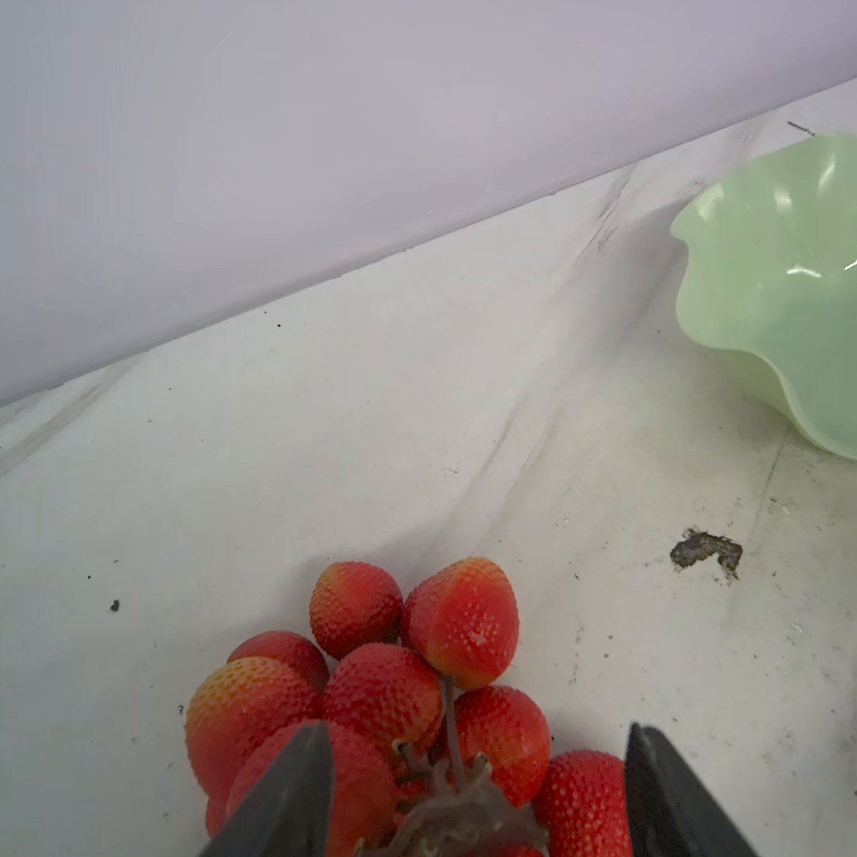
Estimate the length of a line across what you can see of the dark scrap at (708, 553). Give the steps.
Physical size ≈ 2.8 cm
Endpoints: (675, 545), (740, 561)
Size in pixels = √((740 − 675)² + (561 − 545)²) = 67 px
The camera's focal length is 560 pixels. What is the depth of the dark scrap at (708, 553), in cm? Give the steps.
Distance from the camera = focal length × physical size ÷ size in pixels = 560 × 2.8 ÷ 67 = 23.4 cm
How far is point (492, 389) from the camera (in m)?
0.316
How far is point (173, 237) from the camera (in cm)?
35.5
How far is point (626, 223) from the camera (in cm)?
39.7
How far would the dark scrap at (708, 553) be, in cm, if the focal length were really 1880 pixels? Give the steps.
Distance from the camera = focal length × physical size ÷ size in pixels = 1880 × 2.8 ÷ 67 = 78.6 cm
